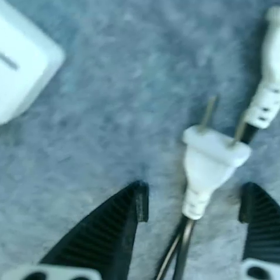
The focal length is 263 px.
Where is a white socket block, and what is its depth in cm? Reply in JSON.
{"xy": [12, 70], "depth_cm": 7.8}
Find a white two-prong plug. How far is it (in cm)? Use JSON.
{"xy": [213, 158], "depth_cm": 10.1}
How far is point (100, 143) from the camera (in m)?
0.106
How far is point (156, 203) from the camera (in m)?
0.118
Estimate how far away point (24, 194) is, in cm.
11.6
